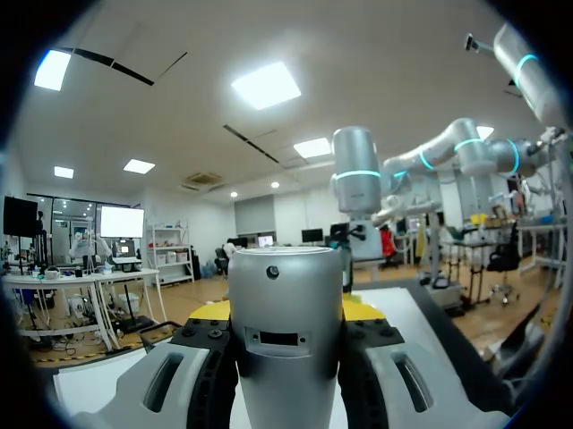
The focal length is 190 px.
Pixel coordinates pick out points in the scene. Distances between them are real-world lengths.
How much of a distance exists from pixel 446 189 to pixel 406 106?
344.3 centimetres

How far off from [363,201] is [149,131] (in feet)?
9.938

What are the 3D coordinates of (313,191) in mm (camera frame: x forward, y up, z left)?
(5340, 830, -650)

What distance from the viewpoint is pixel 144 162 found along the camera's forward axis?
2.697 metres

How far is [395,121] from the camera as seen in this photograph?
2.411 meters

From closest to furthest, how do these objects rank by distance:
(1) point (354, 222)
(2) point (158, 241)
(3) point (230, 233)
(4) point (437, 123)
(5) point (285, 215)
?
(1) point (354, 222)
(4) point (437, 123)
(2) point (158, 241)
(5) point (285, 215)
(3) point (230, 233)

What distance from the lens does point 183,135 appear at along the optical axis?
235.3cm

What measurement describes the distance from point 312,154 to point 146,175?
3.713 meters

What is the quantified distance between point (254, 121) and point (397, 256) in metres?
4.547

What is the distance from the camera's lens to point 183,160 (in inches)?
121.58

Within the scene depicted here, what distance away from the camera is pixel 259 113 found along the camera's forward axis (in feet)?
7.322

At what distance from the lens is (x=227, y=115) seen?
7.098 feet

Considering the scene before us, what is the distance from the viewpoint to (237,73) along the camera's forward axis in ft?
4.869

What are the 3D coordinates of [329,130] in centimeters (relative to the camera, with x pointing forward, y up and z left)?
(279.0, 147.7, -63.2)

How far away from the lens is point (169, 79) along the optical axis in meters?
1.264

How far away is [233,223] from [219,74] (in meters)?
5.120

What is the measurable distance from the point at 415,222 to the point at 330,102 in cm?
415.9

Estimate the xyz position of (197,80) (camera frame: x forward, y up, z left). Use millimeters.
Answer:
(1433, 1502, 1001)

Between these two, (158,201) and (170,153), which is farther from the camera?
(158,201)

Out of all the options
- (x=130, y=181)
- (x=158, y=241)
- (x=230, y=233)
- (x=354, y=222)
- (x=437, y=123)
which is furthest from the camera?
(x=230, y=233)

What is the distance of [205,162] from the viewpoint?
336.2 cm

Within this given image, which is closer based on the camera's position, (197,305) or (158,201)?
(197,305)

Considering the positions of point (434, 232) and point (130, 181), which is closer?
point (434, 232)
